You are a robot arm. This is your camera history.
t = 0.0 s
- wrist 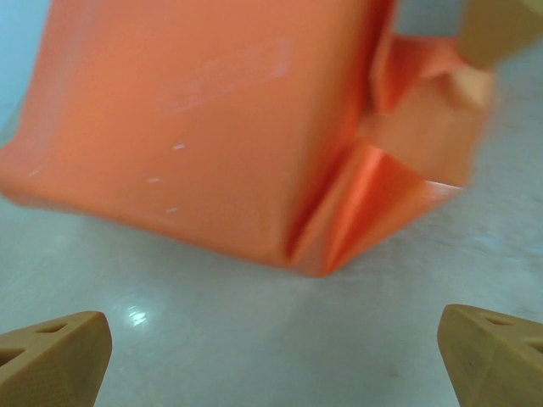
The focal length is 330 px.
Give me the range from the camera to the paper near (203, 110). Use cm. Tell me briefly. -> Roughly 13.9 centimeters from the viewpoint.
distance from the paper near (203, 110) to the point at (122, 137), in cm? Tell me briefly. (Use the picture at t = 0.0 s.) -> Approximately 4.6 centimeters.
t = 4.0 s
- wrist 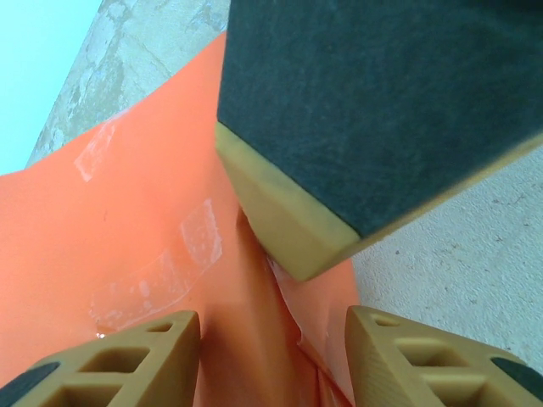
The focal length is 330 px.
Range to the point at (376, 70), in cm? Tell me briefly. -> Around 4.4 centimeters.
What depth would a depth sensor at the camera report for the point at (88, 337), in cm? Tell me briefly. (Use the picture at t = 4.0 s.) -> Around 11.3 centimeters.
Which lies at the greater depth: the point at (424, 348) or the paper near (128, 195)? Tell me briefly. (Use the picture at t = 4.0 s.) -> the paper near (128, 195)
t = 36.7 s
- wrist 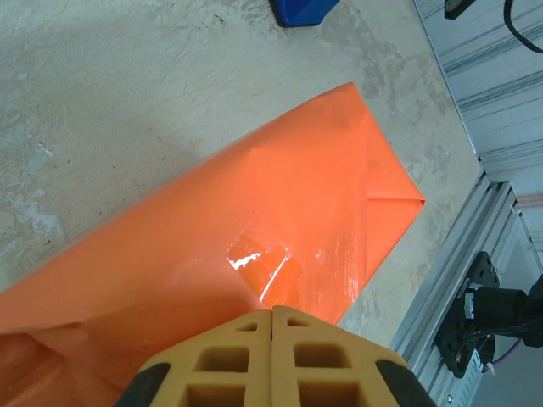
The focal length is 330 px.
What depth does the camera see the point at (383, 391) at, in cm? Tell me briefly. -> It's 5.4 centimeters away.
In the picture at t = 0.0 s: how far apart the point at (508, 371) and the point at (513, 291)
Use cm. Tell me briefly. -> Roughly 8.7 centimeters.
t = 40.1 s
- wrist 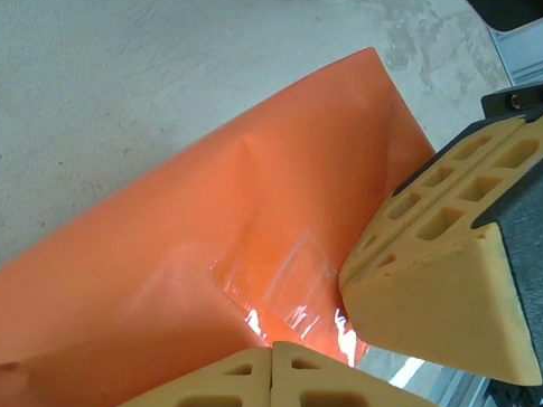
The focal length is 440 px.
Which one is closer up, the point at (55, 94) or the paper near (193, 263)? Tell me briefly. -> The paper near (193, 263) is the nearer one.
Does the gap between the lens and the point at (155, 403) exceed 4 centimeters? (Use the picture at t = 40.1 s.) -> Yes
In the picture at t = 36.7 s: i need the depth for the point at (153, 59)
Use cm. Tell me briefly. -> Looks like 24.8 centimeters.
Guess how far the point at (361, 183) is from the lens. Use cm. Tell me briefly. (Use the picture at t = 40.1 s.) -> The depth is 12.5 centimeters.
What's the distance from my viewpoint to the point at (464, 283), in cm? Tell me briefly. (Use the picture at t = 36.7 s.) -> Somewhere near 47.5 centimeters.
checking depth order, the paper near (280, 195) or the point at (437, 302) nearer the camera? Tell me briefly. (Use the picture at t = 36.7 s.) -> That's the paper near (280, 195).
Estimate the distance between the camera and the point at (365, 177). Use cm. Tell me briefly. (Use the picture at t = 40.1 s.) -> Depth: 12.7 centimeters.
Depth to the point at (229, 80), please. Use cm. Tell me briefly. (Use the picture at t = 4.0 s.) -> Roughly 6.0 centimeters from the viewpoint.
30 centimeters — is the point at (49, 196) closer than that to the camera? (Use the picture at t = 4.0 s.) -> Yes
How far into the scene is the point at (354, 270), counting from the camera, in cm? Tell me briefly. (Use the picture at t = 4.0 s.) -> Looks like 14.7 centimeters.
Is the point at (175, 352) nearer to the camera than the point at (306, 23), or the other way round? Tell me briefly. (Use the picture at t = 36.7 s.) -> Looks like the point at (175, 352).
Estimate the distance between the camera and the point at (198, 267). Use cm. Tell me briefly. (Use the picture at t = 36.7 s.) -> It's 8.3 centimeters away.
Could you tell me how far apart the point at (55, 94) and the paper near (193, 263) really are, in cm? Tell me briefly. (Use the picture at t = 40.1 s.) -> 18.3 centimeters or so.
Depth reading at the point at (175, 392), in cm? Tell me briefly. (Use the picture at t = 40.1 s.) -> Maybe 7.1 centimeters.
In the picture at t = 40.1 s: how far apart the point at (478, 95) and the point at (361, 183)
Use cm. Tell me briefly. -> Around 44.9 centimeters, point to point.
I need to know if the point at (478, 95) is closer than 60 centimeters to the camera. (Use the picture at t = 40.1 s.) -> Yes
